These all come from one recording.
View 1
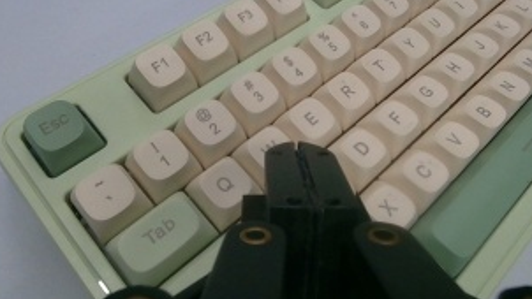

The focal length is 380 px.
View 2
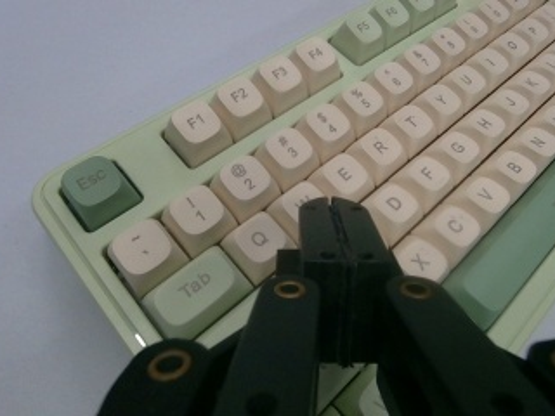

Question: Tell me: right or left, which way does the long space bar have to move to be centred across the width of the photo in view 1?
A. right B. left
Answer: B. left

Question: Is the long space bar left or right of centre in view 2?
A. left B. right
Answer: B. right

